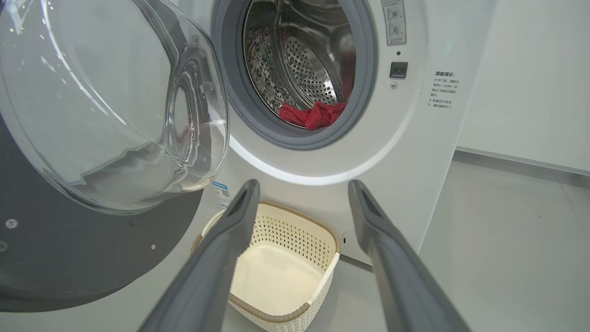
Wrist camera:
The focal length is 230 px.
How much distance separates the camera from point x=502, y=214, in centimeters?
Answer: 64 cm.
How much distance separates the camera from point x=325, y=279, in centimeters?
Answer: 37 cm.
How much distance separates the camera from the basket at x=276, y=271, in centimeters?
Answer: 54 cm.
